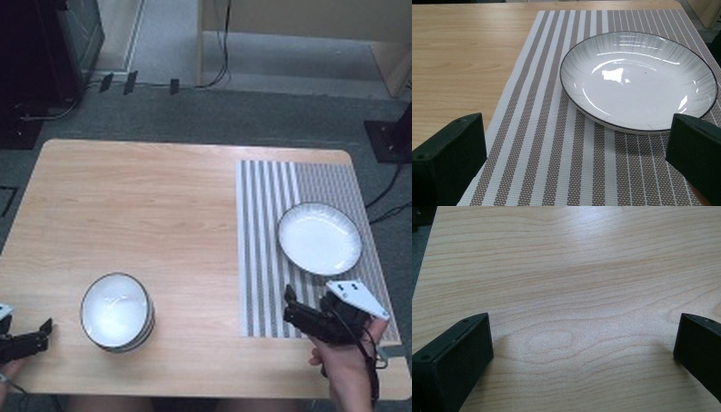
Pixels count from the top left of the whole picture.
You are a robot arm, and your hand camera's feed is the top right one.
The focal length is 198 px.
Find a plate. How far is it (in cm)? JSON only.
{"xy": [638, 81], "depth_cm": 26.7}
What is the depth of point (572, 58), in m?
0.28
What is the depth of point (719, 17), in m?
1.52
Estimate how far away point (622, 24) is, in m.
0.38
